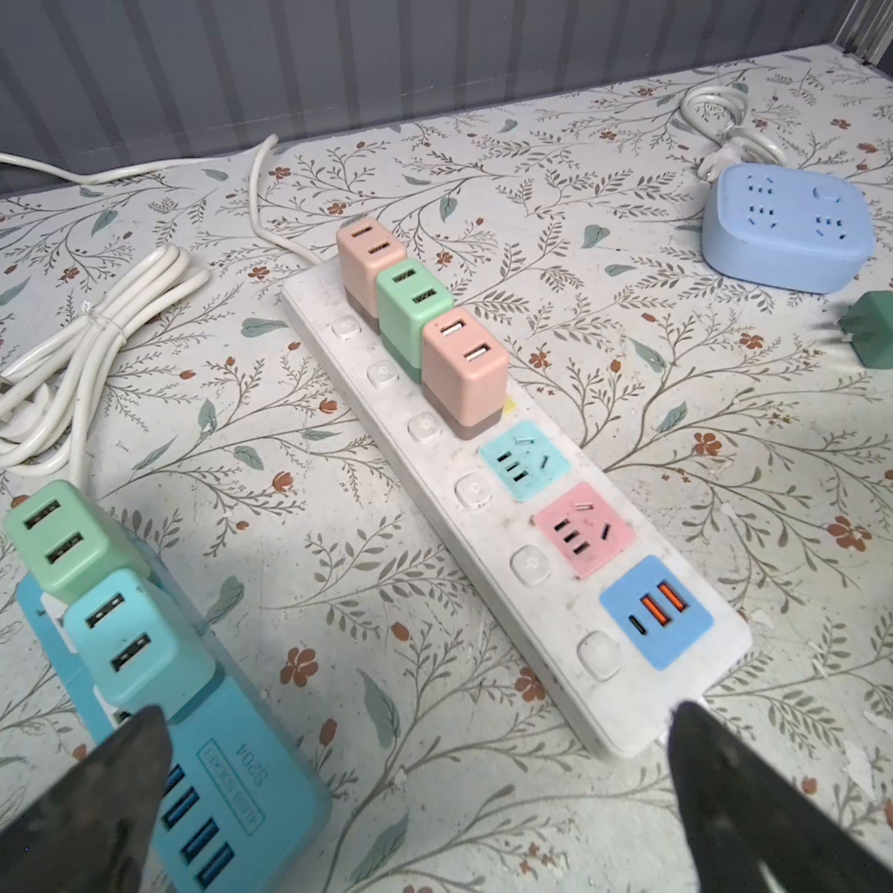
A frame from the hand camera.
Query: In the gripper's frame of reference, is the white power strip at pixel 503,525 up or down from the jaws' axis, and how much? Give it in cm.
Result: Down by 4.5 cm
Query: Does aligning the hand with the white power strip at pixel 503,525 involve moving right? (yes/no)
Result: Yes
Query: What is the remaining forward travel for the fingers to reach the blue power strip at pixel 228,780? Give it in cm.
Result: 5.0 cm
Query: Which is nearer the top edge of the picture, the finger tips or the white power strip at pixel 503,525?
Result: The white power strip at pixel 503,525
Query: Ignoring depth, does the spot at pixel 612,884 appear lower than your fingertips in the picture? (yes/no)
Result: Yes
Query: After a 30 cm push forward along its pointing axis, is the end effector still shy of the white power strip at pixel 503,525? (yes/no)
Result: No
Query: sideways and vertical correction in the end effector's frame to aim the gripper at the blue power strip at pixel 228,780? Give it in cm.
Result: Left by 6.7 cm; down by 9.3 cm
